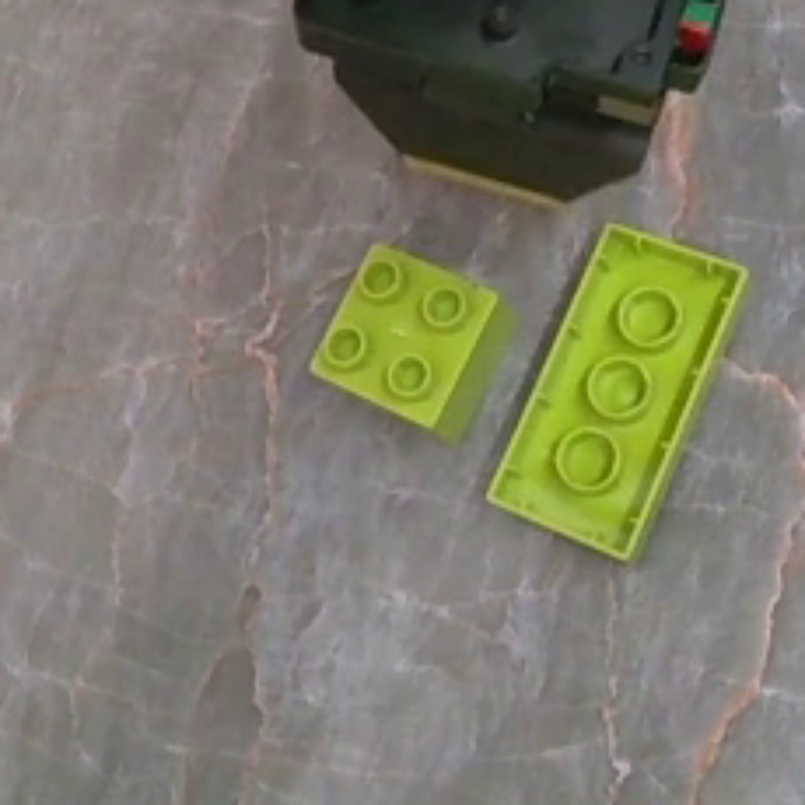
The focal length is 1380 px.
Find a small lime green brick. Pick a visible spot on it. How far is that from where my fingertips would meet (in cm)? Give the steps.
Where the fingertips would meet: pixel (455, 750), depth ≈ 9.4 cm
Small lime green brick: pixel (421, 334), depth ≈ 29.1 cm
Forward = object depth − fingertip depth = 29.1 − 9.4 = 19.7 cm
Right of the fingertips ≈ -0.5 cm
Down from the fingertips ≈ -1.5 cm
Distance = √(forward² + right² + down²) = √(19.7² + (-0.5)² + (-1.5)²) = 19.8 cm
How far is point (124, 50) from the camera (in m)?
0.362
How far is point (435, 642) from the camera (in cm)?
28.6
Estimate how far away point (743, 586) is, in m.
0.272
